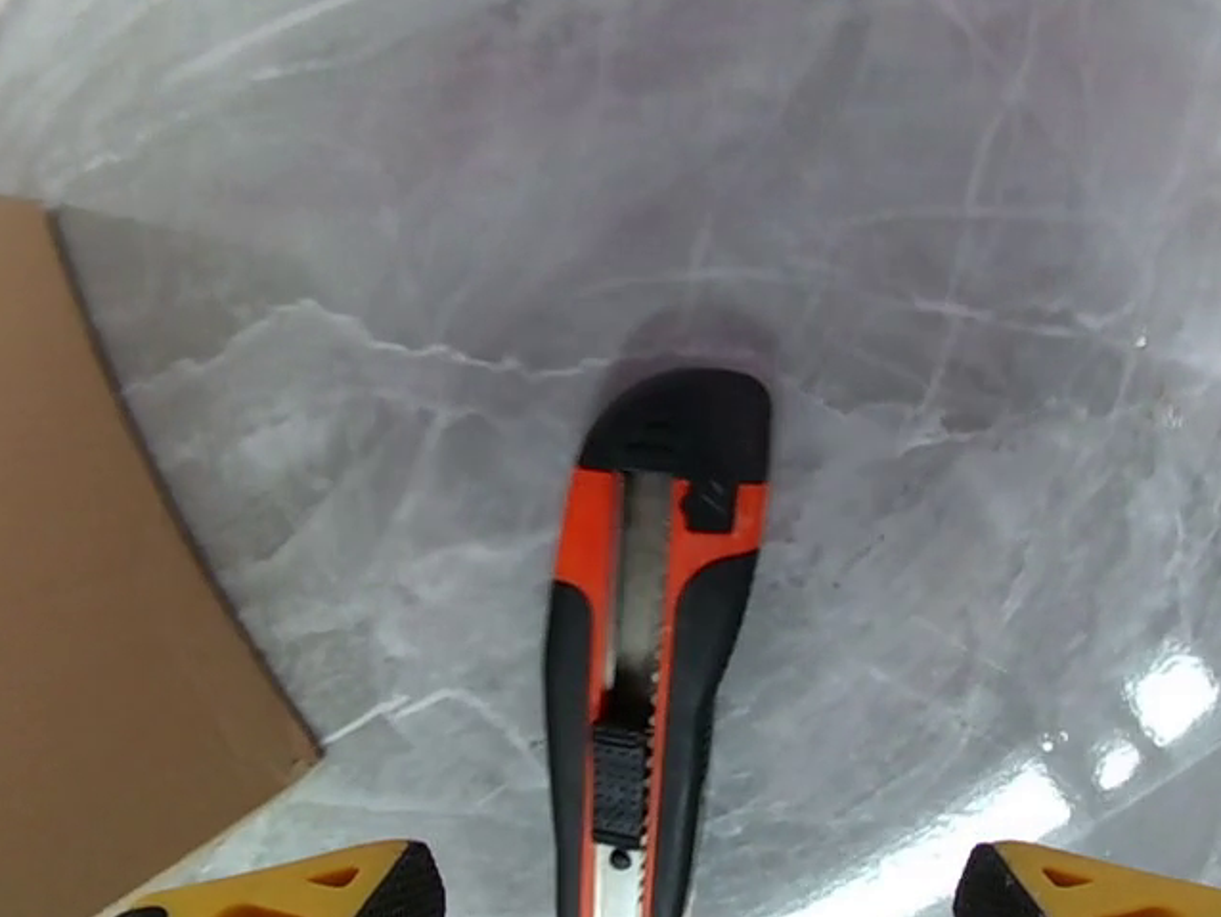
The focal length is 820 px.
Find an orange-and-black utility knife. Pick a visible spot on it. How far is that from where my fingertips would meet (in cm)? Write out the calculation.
Where the fingertips would meet: pixel (713, 884), depth ≈ 9.0 cm
Orange-and-black utility knife: pixel (672, 651), depth ≈ 15.6 cm
Ahead = object depth - fingertip depth = 15.6 - 9.0 = 6.6 cm
Right of the fingertips ≈ -0.7 cm
Down from the fingertips ≈ -1.6 cm
Straight-line distance = sqrt(ahead^2 + right^2 + down^2) = sqrt(6.6^2 + (-0.7)^2 + (-1.6)^2) = 6.8 cm
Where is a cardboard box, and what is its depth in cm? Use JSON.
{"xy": [98, 720], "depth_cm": 13.6}
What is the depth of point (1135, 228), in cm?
14.5
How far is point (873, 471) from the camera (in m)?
0.161
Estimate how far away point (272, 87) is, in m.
0.184
